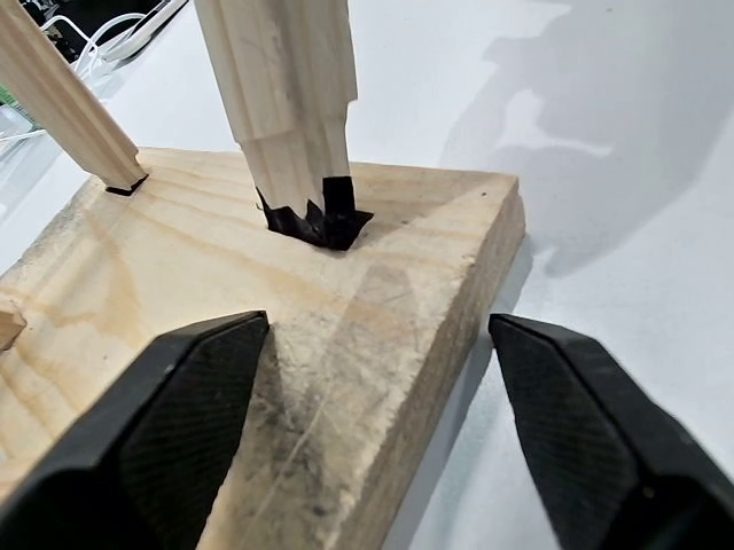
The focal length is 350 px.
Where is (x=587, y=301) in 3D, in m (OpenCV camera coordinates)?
(0.063, 0.001, 0.102)

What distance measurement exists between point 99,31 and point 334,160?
694 mm

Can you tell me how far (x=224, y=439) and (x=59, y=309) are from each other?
5.40 inches

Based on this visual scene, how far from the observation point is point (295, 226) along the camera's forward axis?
11.5cm

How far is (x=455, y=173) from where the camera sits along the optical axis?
0.11 m

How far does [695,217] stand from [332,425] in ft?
0.39

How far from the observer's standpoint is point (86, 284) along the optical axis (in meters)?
0.16

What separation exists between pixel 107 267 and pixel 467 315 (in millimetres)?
161

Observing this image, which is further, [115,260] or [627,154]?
[115,260]

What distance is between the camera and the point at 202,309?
0.12m

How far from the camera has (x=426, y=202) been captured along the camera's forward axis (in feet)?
0.34

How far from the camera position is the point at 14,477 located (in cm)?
11.2

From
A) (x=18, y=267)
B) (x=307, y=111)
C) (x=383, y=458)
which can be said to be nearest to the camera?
(x=383, y=458)

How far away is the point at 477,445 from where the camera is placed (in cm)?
9.3

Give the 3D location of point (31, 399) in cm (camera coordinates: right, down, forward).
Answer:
(-12.9, 3.8, 12.9)

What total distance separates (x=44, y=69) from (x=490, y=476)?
0.779 feet

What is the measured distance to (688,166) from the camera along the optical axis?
0.11m

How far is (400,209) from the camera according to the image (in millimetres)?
107

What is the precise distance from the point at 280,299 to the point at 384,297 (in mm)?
35

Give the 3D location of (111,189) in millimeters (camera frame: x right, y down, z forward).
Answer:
(-152, -64, 201)

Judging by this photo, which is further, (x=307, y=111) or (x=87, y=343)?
(x=87, y=343)

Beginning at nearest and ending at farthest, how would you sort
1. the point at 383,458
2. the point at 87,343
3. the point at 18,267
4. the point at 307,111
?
1. the point at 383,458
2. the point at 307,111
3. the point at 87,343
4. the point at 18,267

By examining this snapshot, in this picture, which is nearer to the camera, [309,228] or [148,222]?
[309,228]
